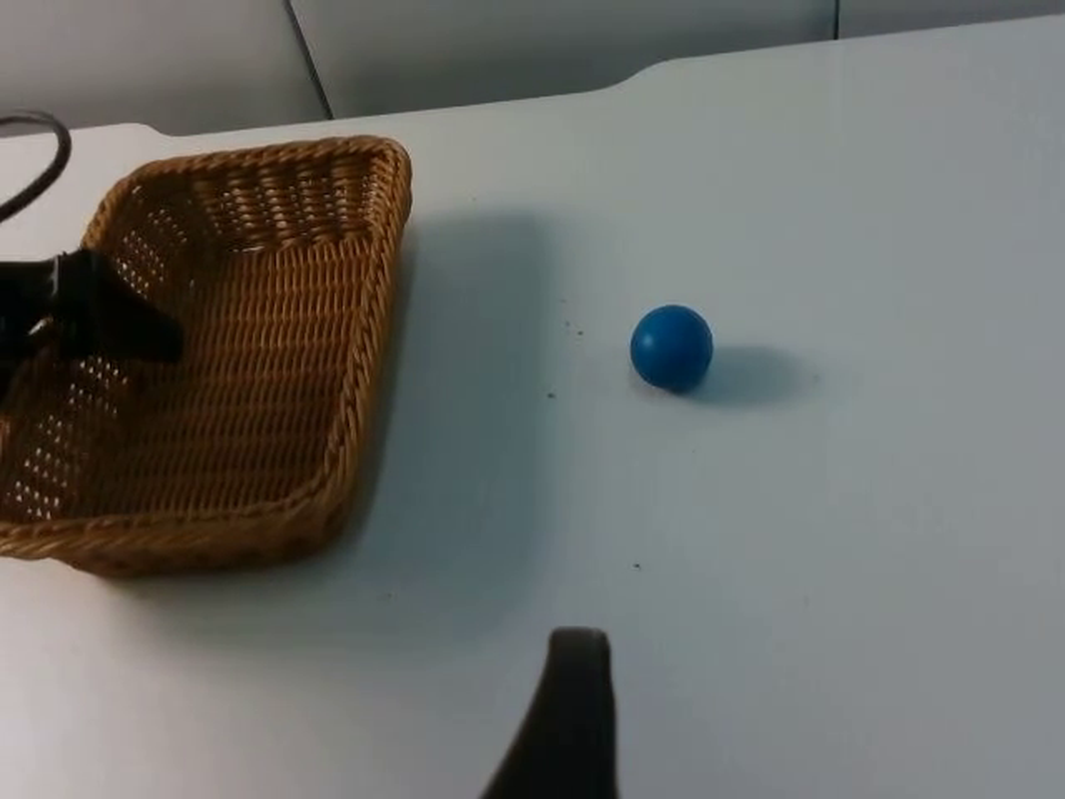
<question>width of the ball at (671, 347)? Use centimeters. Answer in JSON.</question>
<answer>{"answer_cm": 4}</answer>
